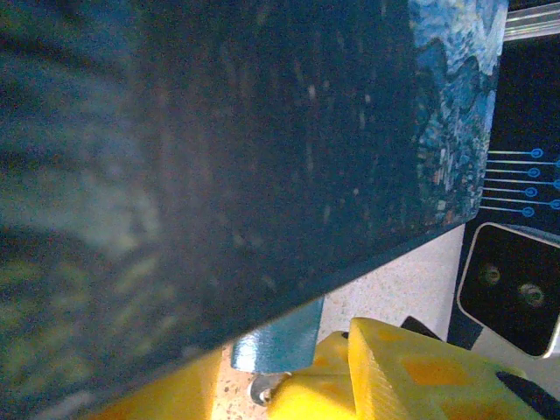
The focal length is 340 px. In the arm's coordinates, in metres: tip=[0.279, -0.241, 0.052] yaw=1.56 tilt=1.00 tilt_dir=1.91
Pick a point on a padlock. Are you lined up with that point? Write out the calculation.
Padlock: at (276, 341)
Going straight down, the gripper lands at: (284, 334)
Error right in the image ≈ -0.006 m
Error up in the image ≈ 0.001 m
Image right, in the arm's axes = (cos(yaw), sin(yaw)) = (cos(1.56), sin(1.56)) = (0.011, 1.000)
Image up, in the arm's axes = (-sin(yaw), cos(yaw)) = (-1.000, 0.011)
Move = error right · image right + error up · image up = -0.006 · (0.011, 1.000) + 0.001 · (-1.000, 0.011) = (-0.001, -0.006) m
Goal = tip + move = (0.279, -0.241) + (-0.001, -0.006) = (0.278, -0.247) m
Length of the move = √((-0.001)² + (-0.006)²) = 0.006 m
Lined up (within 0.02 m)? 0.006 < 0.02, so yes
